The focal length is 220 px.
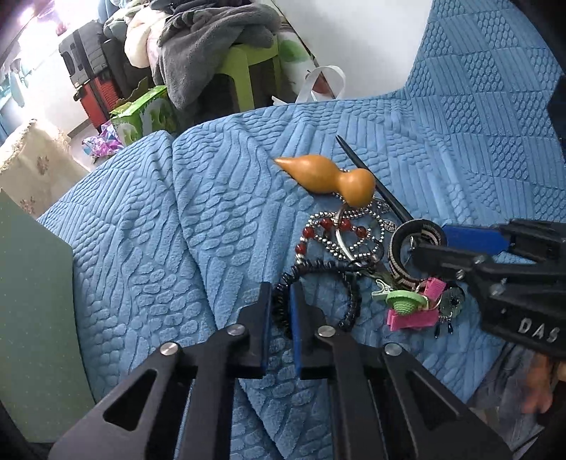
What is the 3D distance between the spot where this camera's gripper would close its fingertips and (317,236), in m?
0.043

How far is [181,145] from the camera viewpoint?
19.8 cm

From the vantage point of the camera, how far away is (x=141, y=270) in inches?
5.31

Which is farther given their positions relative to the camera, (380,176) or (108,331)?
(380,176)

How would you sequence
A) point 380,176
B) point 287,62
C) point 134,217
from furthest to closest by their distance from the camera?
point 287,62, point 380,176, point 134,217

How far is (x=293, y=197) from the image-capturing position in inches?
6.28

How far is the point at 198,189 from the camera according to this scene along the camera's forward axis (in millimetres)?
166

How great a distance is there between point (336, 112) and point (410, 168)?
114mm

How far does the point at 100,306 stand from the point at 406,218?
0.243m

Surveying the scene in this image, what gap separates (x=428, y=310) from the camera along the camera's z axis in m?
0.103

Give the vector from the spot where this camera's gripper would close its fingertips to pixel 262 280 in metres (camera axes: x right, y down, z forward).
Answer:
(-0.010, -0.006, 0.000)

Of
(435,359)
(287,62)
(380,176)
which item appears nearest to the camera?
(435,359)

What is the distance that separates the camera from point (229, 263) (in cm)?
13.6

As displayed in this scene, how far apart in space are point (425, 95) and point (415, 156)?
15.2 cm

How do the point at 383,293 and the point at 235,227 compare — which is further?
the point at 235,227

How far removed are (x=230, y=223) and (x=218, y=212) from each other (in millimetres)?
14

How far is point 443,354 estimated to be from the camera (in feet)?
0.330

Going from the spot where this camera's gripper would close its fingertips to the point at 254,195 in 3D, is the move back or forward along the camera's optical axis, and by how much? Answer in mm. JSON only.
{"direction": "forward", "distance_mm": 34}

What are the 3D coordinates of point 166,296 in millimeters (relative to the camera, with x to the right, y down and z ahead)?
(-75, 42, 126)

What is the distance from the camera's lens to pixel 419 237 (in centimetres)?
13.0

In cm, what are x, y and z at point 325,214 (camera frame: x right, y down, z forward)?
(3.2, -1.3, 14.9)

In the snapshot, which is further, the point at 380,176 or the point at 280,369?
the point at 380,176

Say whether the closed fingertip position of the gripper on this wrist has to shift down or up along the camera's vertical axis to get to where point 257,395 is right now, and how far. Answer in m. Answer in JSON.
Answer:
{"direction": "down", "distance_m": 0.055}

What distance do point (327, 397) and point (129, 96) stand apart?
1447mm

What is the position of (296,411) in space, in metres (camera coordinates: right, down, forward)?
(0.009, 0.099, 0.091)

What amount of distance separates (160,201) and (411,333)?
21.1cm

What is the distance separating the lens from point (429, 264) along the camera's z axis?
0.103m
